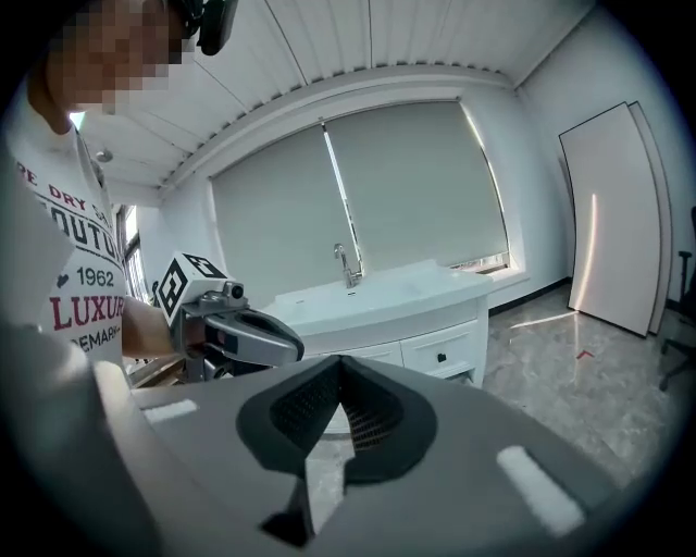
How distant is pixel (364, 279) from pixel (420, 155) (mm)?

Close to 1558 mm.

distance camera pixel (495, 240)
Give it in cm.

It's 150 cm away.

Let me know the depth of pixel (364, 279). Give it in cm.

101 cm.

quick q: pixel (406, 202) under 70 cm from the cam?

No.

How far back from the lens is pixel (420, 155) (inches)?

Looks like 57 in.

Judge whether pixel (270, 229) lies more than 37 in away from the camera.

Yes.

